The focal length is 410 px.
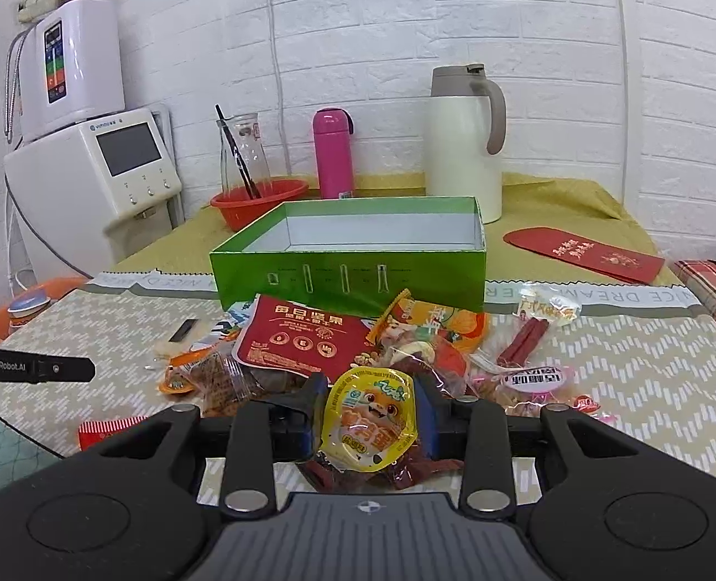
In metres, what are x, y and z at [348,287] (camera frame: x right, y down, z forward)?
(-0.009, -0.003, 0.394)

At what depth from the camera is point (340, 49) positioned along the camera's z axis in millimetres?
686

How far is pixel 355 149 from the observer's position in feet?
2.524

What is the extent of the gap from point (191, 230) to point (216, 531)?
2.635ft

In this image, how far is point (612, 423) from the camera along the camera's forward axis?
235mm

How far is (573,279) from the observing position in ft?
1.427

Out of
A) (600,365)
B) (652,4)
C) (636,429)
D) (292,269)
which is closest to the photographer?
(636,429)

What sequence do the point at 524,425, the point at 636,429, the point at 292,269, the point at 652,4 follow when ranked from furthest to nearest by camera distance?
the point at 652,4, the point at 292,269, the point at 636,429, the point at 524,425

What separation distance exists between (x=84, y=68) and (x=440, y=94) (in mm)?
717

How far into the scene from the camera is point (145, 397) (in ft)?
1.034

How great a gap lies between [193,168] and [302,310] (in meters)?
0.700

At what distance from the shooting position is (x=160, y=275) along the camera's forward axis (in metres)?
0.567

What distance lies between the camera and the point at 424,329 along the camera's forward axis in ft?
1.084

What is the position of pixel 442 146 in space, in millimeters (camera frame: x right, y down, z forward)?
(134, -229, 618)

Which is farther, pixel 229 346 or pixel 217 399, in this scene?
pixel 229 346

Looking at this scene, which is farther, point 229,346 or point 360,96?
point 360,96

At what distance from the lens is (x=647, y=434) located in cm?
21.8

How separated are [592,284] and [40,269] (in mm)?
1188

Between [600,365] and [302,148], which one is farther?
[302,148]

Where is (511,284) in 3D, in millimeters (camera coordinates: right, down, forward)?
(171, -7, 439)

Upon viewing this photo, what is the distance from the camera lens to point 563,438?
7.2cm

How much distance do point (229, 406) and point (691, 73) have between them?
89.9 cm

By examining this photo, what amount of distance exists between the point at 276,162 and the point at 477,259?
1.959 feet
